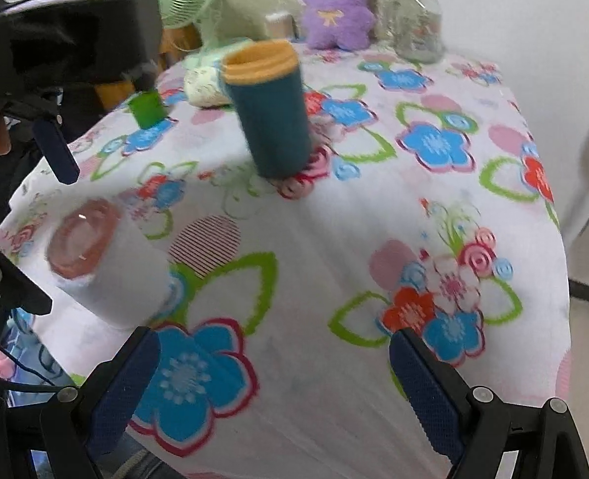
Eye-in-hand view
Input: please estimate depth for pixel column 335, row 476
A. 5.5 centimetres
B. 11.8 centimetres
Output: B. 11.8 centimetres
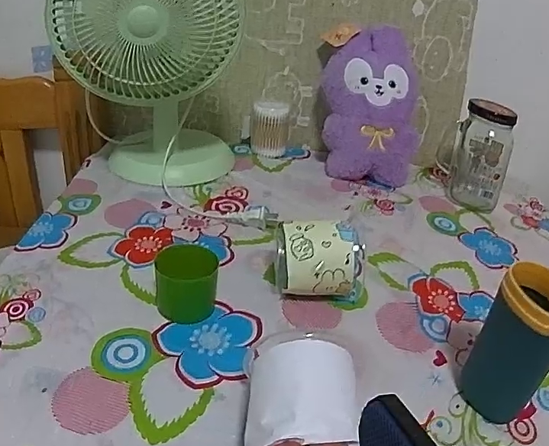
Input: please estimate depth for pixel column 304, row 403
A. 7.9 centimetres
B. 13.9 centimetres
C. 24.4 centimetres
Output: C. 24.4 centimetres
